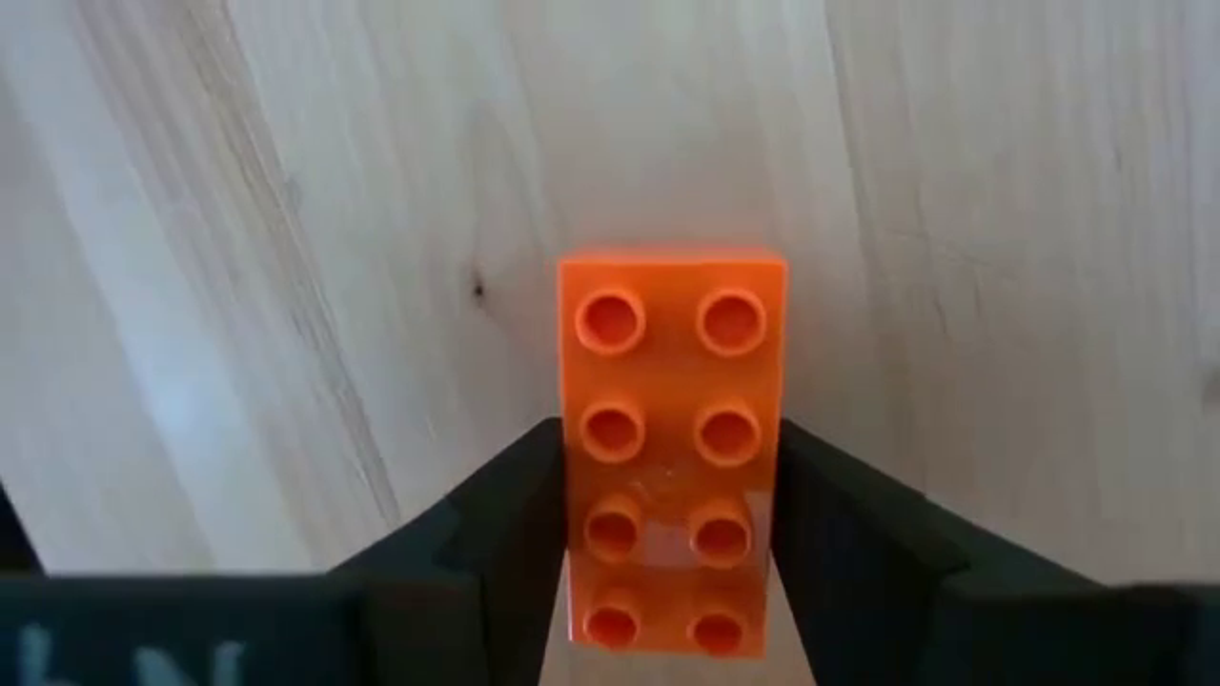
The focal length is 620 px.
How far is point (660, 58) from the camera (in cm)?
9.3
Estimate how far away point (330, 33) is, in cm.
9.9
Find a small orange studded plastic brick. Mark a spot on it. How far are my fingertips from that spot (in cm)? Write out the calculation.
Where the fingertips would meet: at (668, 442), depth ~ 10.9 cm
Small orange studded plastic brick: at (671, 317), depth ~ 8.3 cm
Ahead = object depth - fingertip depth = 8.3 - 10.9 = -2.6 cm
Right of the fingertips ~ -0.2 cm
Down from the fingertips ~ -2.1 cm
Total distance = sqrt(ahead**2 + right**2 + down**2) = sqrt((-2.6)**2 + (-0.2)**2 + (-2.1)**2) = 3.3 cm
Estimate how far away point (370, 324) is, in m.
0.109
